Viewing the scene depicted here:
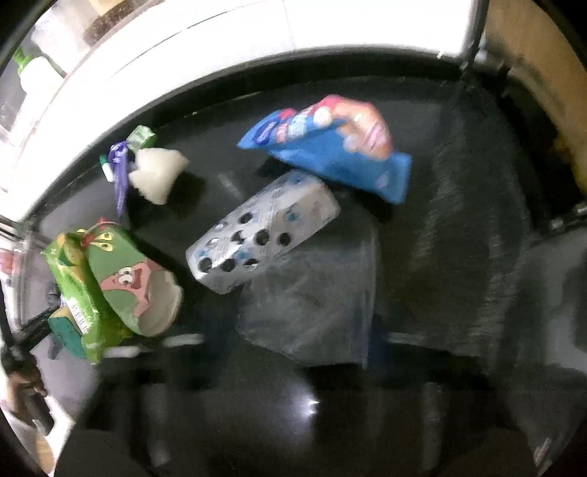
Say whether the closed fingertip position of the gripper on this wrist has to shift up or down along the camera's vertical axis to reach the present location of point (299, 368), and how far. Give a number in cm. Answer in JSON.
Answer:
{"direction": "down", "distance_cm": 4.7}

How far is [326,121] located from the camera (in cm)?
12.1

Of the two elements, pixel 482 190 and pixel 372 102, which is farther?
pixel 372 102

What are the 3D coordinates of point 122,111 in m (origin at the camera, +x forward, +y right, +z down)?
(0.214, -0.250, -0.189)

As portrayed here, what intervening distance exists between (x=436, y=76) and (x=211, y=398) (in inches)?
15.63

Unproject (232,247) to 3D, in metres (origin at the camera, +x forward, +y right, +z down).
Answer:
(0.140, -0.039, 0.004)

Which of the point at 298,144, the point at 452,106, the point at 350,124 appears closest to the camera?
the point at 350,124

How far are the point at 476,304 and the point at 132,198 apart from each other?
0.344m

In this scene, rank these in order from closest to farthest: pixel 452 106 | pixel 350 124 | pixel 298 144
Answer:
1. pixel 350 124
2. pixel 298 144
3. pixel 452 106

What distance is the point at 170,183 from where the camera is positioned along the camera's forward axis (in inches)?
7.25

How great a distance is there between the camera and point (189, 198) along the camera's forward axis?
7.36 inches

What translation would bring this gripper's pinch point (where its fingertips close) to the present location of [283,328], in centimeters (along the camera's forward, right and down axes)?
(1.1, -0.8, 2.0)

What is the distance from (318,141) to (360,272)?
0.089 m

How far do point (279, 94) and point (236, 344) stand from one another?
0.792ft

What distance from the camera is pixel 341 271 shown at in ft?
0.471

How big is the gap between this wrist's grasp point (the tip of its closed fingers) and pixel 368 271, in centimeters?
5.1

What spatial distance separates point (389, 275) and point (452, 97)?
226mm

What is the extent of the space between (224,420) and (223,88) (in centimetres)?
32.5

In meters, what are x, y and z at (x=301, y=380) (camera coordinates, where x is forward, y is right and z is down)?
(0.127, 0.005, 0.091)

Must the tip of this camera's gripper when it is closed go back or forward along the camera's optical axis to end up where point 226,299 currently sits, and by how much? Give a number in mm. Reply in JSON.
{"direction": "forward", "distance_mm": 24}

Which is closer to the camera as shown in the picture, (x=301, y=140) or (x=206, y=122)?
(x=301, y=140)

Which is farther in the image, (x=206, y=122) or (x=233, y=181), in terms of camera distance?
(x=206, y=122)

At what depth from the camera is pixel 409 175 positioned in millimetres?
154

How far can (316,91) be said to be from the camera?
199mm

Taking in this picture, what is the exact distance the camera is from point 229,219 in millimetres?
151

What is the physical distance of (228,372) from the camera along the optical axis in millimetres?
136

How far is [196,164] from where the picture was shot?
0.651 ft
